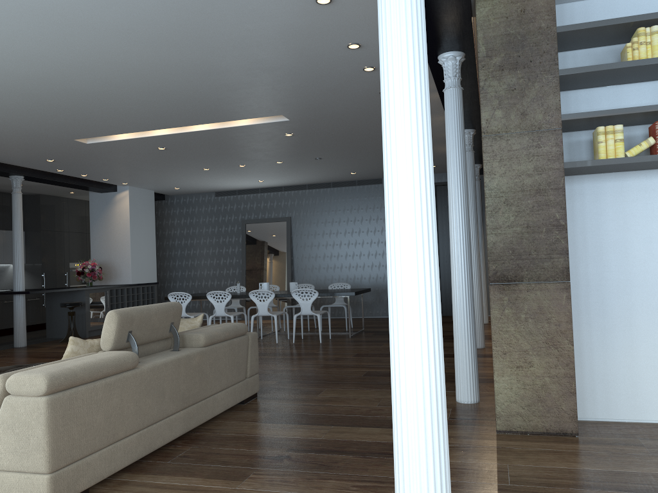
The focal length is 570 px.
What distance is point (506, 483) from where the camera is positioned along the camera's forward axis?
9.70ft

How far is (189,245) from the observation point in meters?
13.5

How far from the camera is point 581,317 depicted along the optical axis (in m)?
4.05

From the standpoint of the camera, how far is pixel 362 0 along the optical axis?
396cm

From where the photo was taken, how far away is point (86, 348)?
3557 millimetres

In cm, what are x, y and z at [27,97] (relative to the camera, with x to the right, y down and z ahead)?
(-306, -151, 580)

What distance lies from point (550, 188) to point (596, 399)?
155 cm

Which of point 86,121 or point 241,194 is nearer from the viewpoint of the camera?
point 86,121

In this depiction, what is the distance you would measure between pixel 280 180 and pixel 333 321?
10.4 ft

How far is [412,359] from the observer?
72.1 inches

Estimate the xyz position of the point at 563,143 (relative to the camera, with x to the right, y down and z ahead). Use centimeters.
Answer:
(169, -74, 411)

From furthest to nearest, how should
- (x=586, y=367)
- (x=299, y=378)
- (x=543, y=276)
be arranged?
1. (x=299, y=378)
2. (x=586, y=367)
3. (x=543, y=276)

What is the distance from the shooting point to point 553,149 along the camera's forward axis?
3.74 metres

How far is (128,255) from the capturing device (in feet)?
39.0

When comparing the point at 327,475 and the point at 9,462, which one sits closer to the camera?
the point at 9,462

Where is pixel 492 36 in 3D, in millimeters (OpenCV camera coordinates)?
(1109, -1423, 3866)

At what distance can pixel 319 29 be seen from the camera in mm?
4417

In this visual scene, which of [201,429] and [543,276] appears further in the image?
[201,429]

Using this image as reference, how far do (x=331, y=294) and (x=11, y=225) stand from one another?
769 centimetres

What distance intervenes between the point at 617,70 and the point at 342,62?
233cm

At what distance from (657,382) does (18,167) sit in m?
9.58

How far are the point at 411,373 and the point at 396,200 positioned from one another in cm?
56

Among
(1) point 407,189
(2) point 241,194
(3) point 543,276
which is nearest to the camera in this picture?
(1) point 407,189
